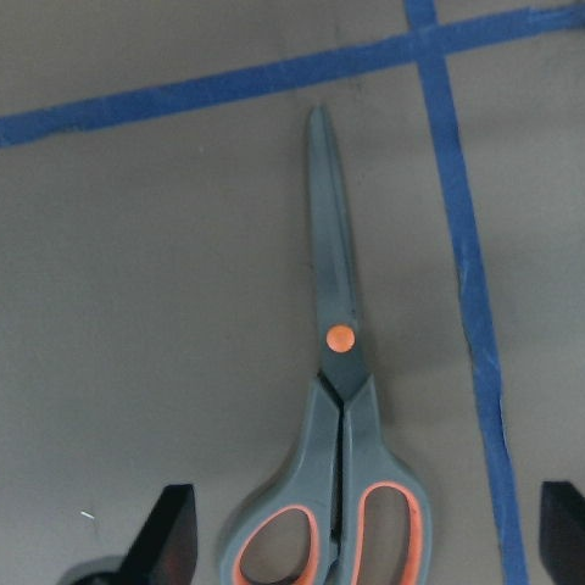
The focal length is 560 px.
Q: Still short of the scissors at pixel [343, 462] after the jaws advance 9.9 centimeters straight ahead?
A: no
